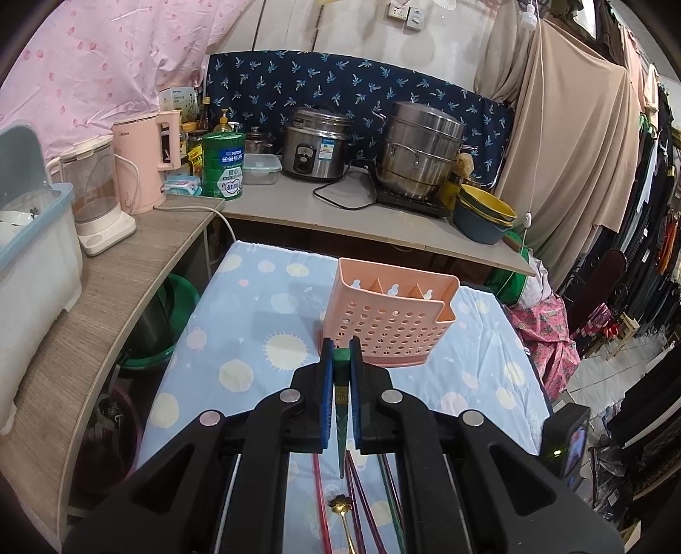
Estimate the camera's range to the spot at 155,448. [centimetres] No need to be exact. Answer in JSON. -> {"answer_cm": 20}
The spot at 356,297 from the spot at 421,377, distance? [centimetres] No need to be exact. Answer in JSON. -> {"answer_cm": 19}
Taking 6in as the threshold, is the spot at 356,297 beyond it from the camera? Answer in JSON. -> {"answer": true}
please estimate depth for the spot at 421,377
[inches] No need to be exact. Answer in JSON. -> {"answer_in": 15}
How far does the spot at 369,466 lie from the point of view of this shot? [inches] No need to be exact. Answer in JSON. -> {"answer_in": 10}
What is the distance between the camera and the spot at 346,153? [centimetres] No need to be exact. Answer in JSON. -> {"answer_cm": 89}
